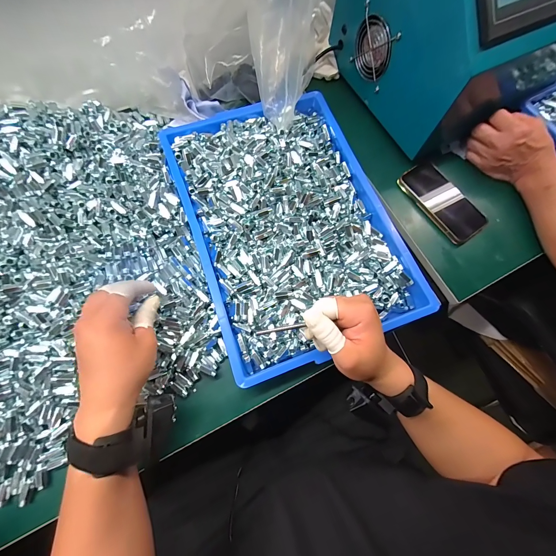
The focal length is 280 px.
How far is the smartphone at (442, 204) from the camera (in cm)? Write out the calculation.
Edge pixels: (410, 168), (475, 235)
True size parallel to the image plane ≈ 15.9 cm
Size in pixels = √((475 - 410)² + (235 - 168)²) = 93 px
Distance from the camera = focal length · true size / size in pixels = 280 · 15.9 / 93 = 47.9 cm
